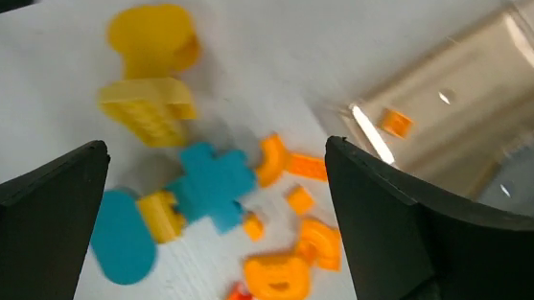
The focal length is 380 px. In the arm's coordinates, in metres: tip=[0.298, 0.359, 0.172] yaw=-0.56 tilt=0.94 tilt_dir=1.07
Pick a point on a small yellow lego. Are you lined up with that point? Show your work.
Small yellow lego: pixel (164, 222)
Spot straight below the gripper: (237, 135)
Error right in the image: about -0.044 m
Error up in the image: about -0.054 m
Image right, in the arm's axes = (cos(yaw), sin(yaw)) = (cos(-0.56), sin(-0.56)) = (0.847, -0.531)
Image up, in the arm's axes = (-sin(yaw), cos(yaw)) = (0.531, 0.847)
Move = error right * image right + error up * image up = -0.044 * (0.847, -0.531) + (-0.054) * (0.531, 0.847) = (-0.066, -0.022) m
Goal = tip + move = (0.298, 0.359) + (-0.066, -0.022) = (0.232, 0.337) m
Length of the move = sqrt((-0.066)^2 + (-0.022)^2) = 0.070 m
Lined up (within 0.02 m)? 0.070 >= 0.02, so no
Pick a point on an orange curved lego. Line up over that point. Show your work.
Orange curved lego: pixel (268, 172)
Spot straight below the gripper: (237, 135)
Error right in the image: about 0.024 m
Error up in the image: about -0.026 m
Image right, in the arm's axes = (cos(yaw), sin(yaw)) = (cos(-0.56), sin(-0.56)) = (0.847, -0.531)
Image up, in the arm's axes = (-sin(yaw), cos(yaw)) = (0.531, 0.847)
Move = error right * image right + error up * image up = 0.024 * (0.847, -0.531) + (-0.026) * (0.531, 0.847) = (0.007, -0.035) m
Goal = tip + move = (0.298, 0.359) + (0.007, -0.035) = (0.305, 0.324) m
Length of the move = sqrt(0.007^2 + (-0.035)^2) = 0.036 m
Lined up already (within 0.02 m)? 0.036 >= 0.02, so no
